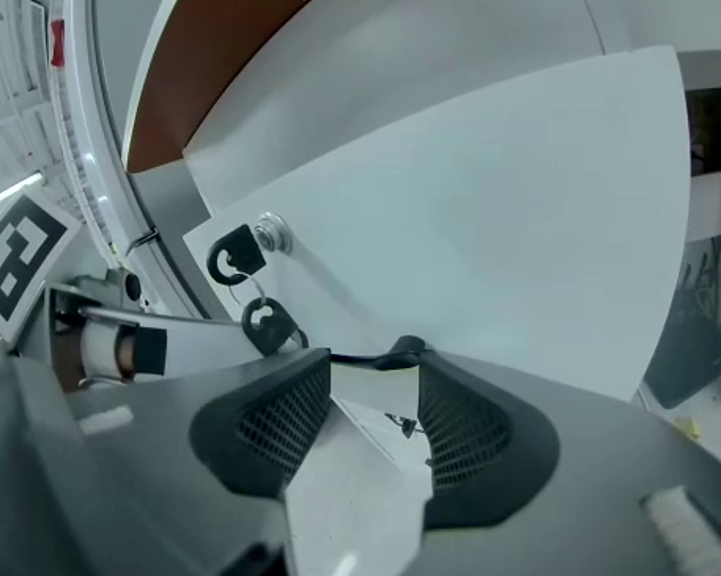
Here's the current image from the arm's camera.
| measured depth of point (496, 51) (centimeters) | 5.4 |
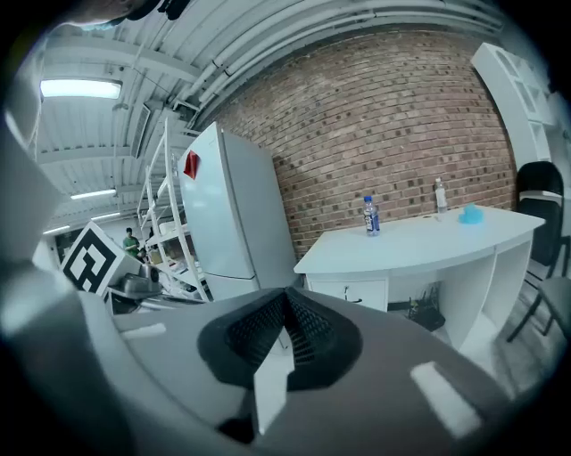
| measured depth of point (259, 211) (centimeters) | 80.8 |
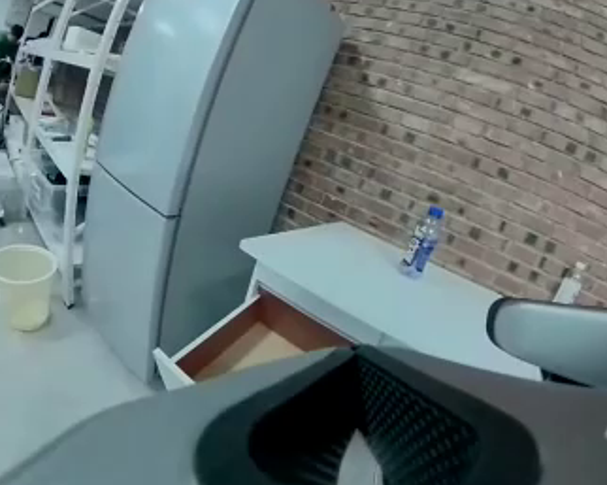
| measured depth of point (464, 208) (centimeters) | 91.4 |
